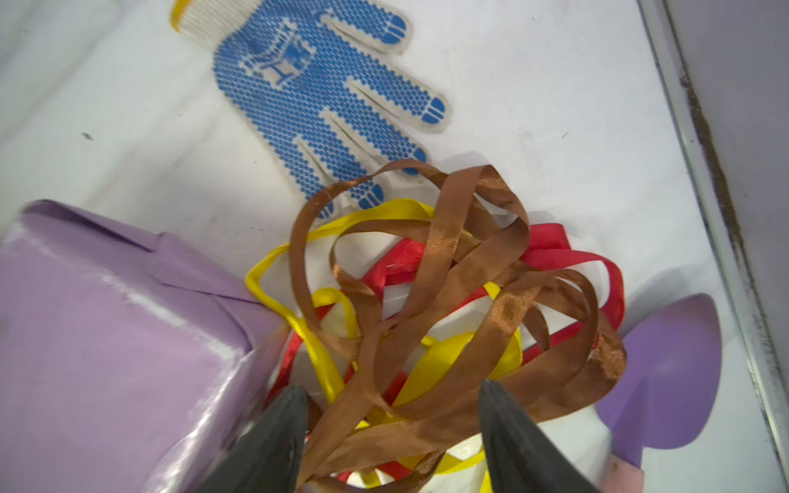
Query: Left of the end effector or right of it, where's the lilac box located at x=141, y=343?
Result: Looks like left.
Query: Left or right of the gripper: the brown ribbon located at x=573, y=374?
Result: Looks like right.
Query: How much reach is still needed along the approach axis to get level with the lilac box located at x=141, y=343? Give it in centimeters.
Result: Still 3.1 centimeters.
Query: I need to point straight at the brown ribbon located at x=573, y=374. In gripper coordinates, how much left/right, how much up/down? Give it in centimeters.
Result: Go 10.7 centimeters right and 5.0 centimeters down.
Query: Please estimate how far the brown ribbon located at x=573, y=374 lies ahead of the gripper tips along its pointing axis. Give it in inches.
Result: Approximately 2.0 inches.
